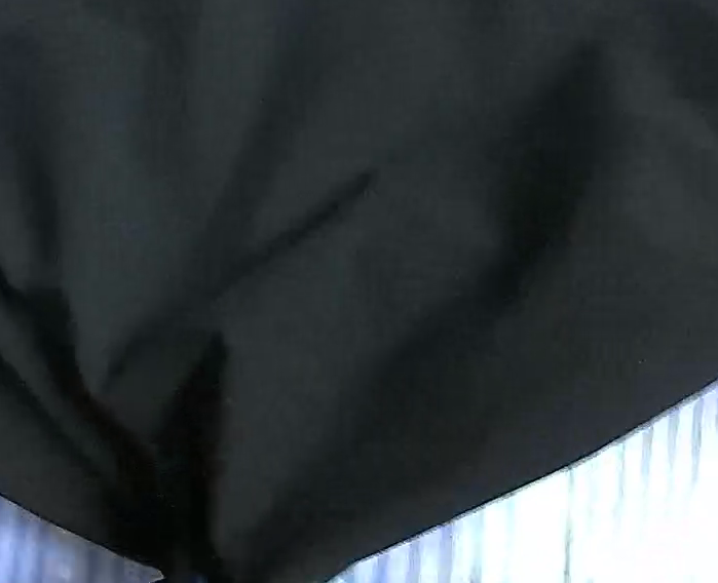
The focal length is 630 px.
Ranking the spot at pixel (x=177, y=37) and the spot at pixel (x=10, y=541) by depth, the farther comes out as the spot at pixel (x=177, y=37).
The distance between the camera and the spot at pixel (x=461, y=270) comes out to 13.6 cm.
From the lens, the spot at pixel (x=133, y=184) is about 12.9 cm away.
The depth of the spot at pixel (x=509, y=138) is 14.4 cm.
